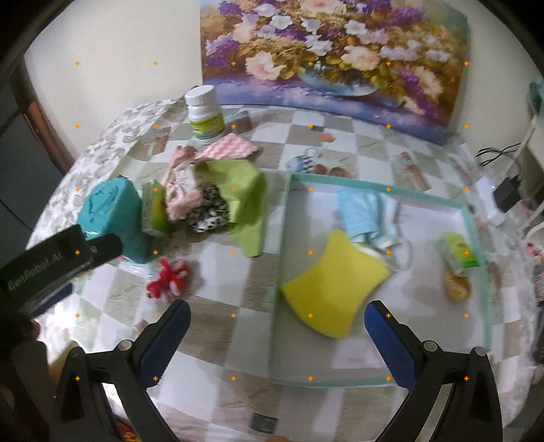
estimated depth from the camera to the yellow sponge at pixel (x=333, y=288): 0.182 m.
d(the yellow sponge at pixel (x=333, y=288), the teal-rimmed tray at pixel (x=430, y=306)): 0.142 m.
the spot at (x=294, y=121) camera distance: 0.362 m.
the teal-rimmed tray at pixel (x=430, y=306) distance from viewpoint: 0.194 m.
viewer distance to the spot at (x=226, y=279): 0.223 m.
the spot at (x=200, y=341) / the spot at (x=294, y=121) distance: 0.395 m.
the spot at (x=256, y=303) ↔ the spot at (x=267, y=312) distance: 0.014 m.
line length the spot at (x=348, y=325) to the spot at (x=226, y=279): 0.135 m.
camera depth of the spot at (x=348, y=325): 0.168 m.
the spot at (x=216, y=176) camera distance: 0.240 m.
